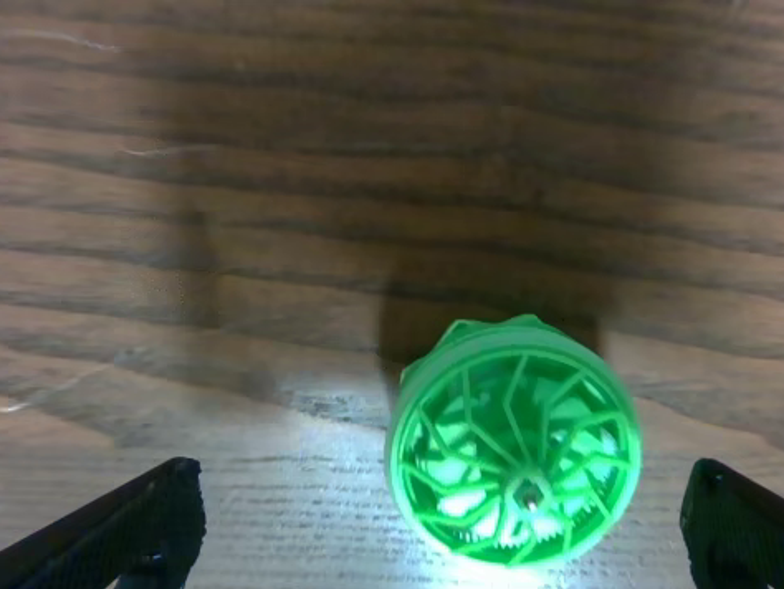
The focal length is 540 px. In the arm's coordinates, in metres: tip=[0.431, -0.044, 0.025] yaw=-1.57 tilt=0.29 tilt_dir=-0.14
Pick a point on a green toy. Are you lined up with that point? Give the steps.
Green toy: at (515, 449)
Spot straight below the gripper: (429, 468)
Offset right in the image ≈ 0.016 m
Offset up in the image ≈ 0.006 m
Image right, in the arm's axes = (cos(yaw), sin(yaw)) = (cos(-1.57), sin(-1.57)) = (0.001, -1.000)
Image up, in the arm's axes = (-sin(yaw), cos(yaw)) = (1.000, 0.001)
Move = offset right × image right + offset up × image up = 0.016 × (0.001, -1.000) + 0.006 × (1.000, 0.001) = (0.006, -0.016) m
Goal = tip + move = (0.431, -0.044) + (0.006, -0.016) = (0.437, -0.060) m
Length of the move = √(0.006² + (-0.016)²) = 0.017 m
Lined up (within 0.02 m)? 0.017 < 0.02, so yes
